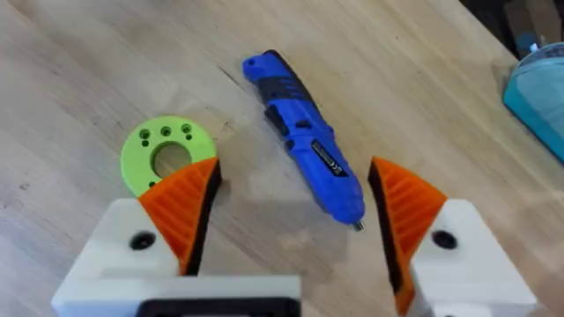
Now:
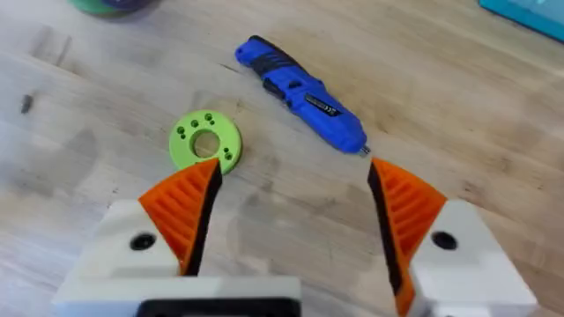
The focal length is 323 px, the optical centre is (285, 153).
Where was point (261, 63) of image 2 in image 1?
[271, 86]
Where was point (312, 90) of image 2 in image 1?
[321, 137]
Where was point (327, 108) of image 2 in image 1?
[333, 165]
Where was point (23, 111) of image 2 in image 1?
out of view
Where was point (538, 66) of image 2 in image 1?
[538, 180]
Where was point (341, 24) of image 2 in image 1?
[366, 71]
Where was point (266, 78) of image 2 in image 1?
[272, 106]
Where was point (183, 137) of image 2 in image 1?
[145, 144]
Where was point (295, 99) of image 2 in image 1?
[299, 141]
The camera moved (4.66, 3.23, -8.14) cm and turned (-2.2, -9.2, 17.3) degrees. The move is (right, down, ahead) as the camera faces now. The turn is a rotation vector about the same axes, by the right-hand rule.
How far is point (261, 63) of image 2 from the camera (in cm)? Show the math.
In image 1: (271, 86)
Lens distortion: small
With the camera's turn undone = (271, 86) rotated by (2.2, 9.2, -17.3) degrees = (301, 73)
Shift in x = 301 − 261 = 40 px
Pixels from centre = 301 − 285 = 16 px
Depth = (focal length × move right − pixels from centre × move ahead) / shift = (323 × 4.66 − 16 × (-8.14)) / 40 = (1505.18 − (-130.24)) / 40 = 1635.42 / 40 = 40.9 cm
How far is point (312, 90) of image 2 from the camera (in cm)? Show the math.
In image 1: (321, 137)
Lens distortion: small
With the camera's turn undone = (321, 137) rotated by (2.2, 9.2, -17.3) degrees = (366, 106)
Shift in x = 366 − 312 = 54 px
Pixels from centre = 366 − 285 = 81 px
Depth = (focal length × move right − pixels from centre × move ahead) / shift = (323 × 4.66 − 81 × (-8.14)) / 54 = (1505.18 − (-659.34)) / 54 = 2164.52 / 54 = 40.1 cm
